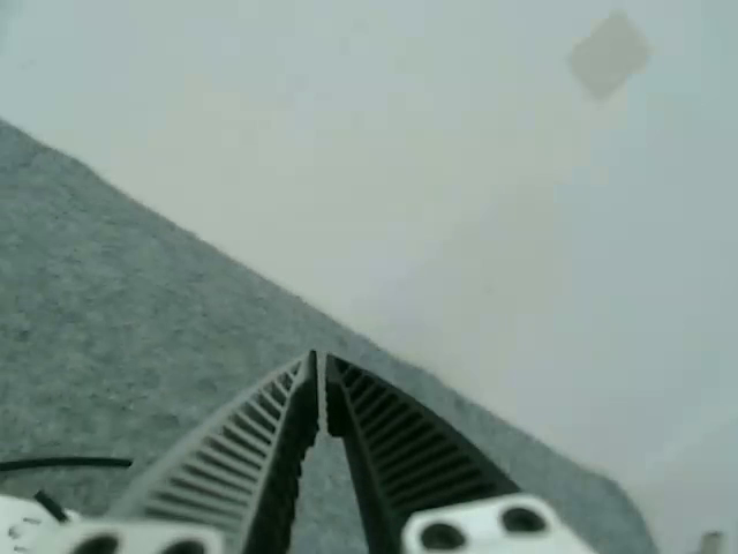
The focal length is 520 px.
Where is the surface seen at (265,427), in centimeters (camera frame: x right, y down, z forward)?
(-1.7, 2.9, 9.6)

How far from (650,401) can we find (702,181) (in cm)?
25.2

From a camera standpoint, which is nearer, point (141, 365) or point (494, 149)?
point (141, 365)

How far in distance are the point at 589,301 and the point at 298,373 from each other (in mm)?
462

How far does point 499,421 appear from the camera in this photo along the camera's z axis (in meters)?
0.575

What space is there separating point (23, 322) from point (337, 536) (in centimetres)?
21.1

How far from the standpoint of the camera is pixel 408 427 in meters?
0.096

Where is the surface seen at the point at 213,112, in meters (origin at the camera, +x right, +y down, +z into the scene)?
(-0.114, -0.125, 0.409)

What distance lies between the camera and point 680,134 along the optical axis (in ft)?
1.411

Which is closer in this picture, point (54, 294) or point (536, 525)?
point (536, 525)

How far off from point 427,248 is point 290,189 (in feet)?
0.454

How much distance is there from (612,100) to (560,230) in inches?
4.54

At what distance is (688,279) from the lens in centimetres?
49.4

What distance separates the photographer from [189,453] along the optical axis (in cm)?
8.7

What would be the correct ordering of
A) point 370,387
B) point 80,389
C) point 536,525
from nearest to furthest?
point 536,525, point 370,387, point 80,389

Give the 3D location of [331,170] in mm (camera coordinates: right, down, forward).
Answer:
(-24, -87, 446)

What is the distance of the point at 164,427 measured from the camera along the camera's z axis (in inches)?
11.03

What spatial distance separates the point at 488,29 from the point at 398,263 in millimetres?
211

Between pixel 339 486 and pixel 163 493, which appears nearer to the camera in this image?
pixel 163 493

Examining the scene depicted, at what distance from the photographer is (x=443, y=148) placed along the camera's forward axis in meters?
0.439

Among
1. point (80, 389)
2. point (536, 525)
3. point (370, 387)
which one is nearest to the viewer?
point (536, 525)

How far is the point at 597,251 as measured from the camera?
485 millimetres

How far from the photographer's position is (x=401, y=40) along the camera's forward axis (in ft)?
1.298
